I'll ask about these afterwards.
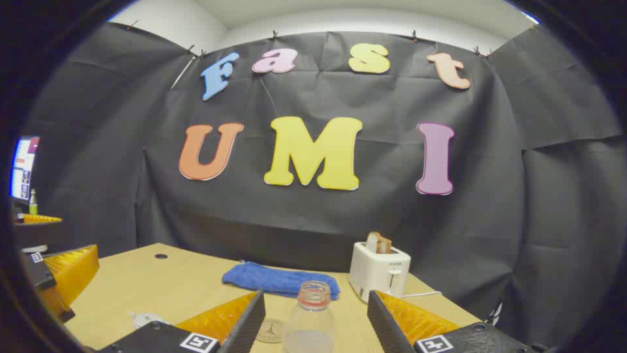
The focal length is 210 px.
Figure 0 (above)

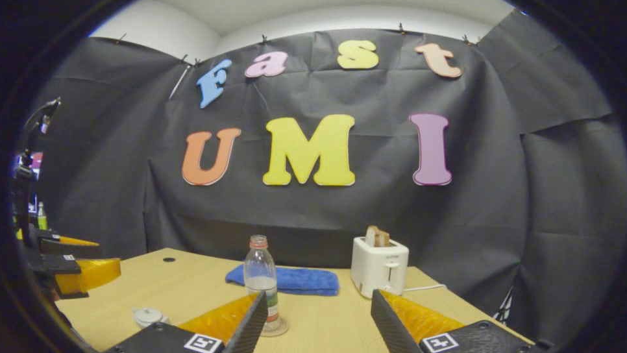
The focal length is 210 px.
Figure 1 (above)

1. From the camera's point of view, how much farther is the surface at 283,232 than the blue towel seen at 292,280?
219 mm
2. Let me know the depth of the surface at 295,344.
257 mm
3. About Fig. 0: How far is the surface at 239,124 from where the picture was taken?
917 mm
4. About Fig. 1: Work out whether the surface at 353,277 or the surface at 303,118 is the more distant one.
The surface at 303,118
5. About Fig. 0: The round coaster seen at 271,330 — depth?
294 mm
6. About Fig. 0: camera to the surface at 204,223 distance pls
796 mm
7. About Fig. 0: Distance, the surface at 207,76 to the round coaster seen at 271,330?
1475 mm
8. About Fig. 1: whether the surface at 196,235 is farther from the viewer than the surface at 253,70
No
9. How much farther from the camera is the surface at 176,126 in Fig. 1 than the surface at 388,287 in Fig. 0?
599 mm
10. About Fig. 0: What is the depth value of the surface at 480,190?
594 mm
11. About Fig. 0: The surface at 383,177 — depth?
702 mm
